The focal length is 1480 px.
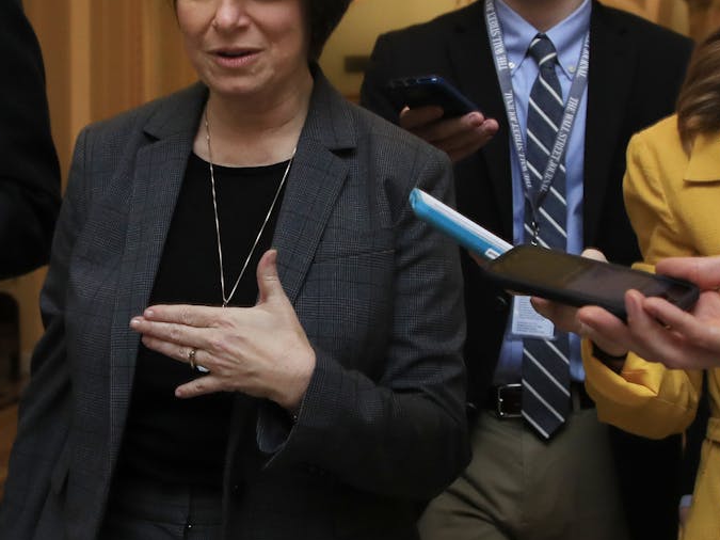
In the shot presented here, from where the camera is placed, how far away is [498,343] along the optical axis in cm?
262

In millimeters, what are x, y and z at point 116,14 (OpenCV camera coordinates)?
(-1896, -1992, 11521)

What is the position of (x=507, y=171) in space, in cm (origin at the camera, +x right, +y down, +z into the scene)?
(27, -18, 267)

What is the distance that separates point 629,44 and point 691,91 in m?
0.67

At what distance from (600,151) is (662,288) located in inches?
45.6

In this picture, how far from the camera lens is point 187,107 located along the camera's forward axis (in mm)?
2193

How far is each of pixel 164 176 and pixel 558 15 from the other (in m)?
1.03

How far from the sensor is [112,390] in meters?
1.96

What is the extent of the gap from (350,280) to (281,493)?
298 millimetres

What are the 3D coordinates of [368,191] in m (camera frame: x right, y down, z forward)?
(0.01, -0.11, 2.06)

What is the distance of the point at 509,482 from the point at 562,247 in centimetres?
43

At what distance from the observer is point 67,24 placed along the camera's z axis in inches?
427

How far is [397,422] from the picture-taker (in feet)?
6.26

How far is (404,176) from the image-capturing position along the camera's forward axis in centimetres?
210

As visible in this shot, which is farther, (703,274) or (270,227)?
(270,227)

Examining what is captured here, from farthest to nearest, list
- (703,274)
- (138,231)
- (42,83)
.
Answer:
(42,83) > (138,231) > (703,274)

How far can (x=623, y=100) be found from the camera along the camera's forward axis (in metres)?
2.70

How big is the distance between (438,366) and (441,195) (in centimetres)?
25

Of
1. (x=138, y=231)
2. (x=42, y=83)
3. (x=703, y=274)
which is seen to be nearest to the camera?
(x=703, y=274)

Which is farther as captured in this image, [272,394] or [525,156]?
[525,156]

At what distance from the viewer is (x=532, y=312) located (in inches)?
102

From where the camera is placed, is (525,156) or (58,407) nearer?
(58,407)

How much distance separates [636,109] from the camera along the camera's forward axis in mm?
2719
